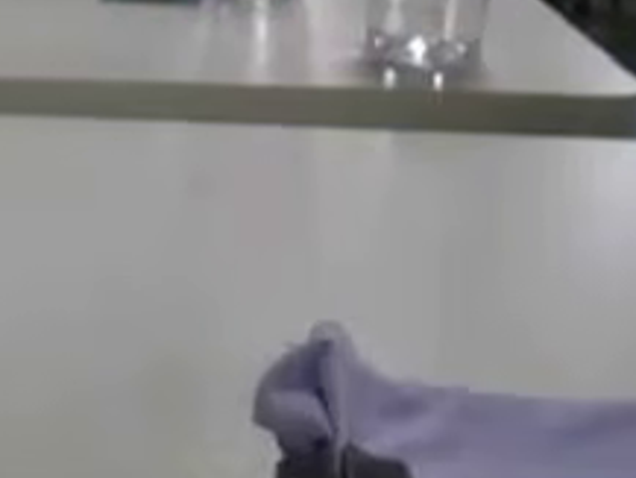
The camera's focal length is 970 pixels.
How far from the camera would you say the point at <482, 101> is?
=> 52.2 centimeters
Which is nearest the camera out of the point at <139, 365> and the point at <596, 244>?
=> The point at <139, 365>
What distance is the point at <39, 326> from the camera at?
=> 30.2 centimeters
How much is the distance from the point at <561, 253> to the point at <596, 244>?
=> 1.9 centimeters
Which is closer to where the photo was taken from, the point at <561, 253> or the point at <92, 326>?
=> The point at <92, 326>
